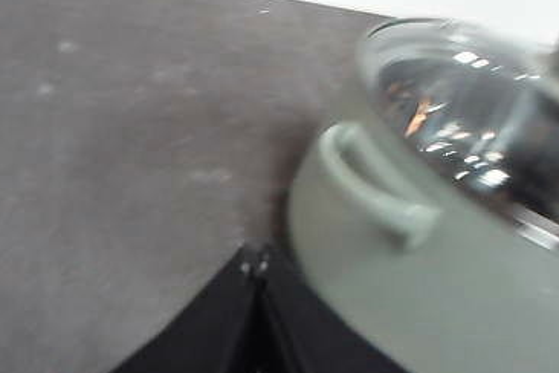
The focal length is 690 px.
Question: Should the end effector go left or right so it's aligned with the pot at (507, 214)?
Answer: right

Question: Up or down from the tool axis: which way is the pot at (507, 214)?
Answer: down

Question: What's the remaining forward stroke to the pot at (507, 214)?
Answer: 6.3 inches

